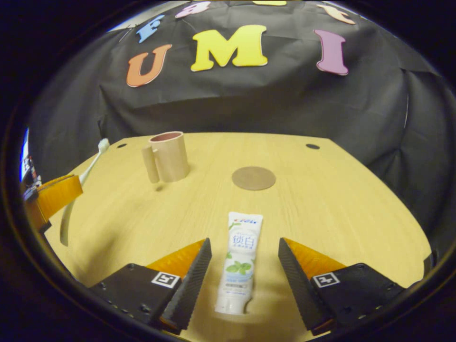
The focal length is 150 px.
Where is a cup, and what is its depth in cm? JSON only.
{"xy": [168, 156], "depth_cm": 25.3}
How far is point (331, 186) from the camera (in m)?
0.28
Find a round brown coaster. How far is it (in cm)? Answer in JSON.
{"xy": [253, 178], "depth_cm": 31.0}
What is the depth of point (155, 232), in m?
0.17
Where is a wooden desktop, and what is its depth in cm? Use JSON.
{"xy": [322, 209], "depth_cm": 22.7}
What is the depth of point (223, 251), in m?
0.16
